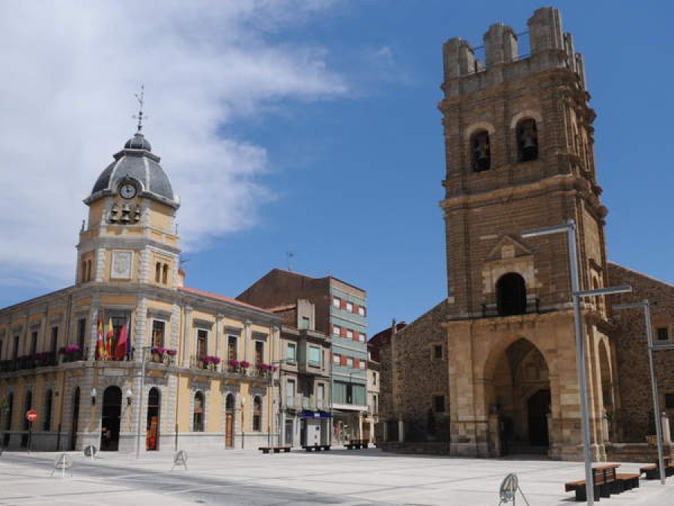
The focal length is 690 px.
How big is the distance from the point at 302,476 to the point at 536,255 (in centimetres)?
1820

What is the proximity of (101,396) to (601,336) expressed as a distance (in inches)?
1052

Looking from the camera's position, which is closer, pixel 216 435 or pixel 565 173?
pixel 565 173

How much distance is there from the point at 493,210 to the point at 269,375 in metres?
20.1

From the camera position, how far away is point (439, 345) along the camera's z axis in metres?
41.3

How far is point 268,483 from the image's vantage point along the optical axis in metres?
19.5

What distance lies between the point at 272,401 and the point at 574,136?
26027 mm

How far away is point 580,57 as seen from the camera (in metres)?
42.6

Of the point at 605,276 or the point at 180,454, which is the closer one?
the point at 180,454

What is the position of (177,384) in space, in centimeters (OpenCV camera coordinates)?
(-940, 774, 4068)

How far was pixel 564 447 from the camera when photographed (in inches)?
1243

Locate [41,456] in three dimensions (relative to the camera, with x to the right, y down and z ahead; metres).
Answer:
(-14.19, 9.78, 32.96)

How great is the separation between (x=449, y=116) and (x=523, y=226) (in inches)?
320

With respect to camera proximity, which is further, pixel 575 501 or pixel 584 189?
pixel 584 189

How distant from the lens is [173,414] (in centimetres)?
3996

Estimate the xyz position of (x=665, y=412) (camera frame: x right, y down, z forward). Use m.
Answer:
(16.77, 8.15, 35.66)

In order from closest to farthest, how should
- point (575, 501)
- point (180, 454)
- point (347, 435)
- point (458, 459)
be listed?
point (575, 501), point (180, 454), point (458, 459), point (347, 435)

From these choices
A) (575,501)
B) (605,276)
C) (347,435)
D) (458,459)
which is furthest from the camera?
(347,435)

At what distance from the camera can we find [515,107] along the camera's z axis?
123ft

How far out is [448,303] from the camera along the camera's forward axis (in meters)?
36.9

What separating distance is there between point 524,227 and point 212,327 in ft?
67.0

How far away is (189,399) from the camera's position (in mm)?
41342

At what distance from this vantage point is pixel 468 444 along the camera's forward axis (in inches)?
1353
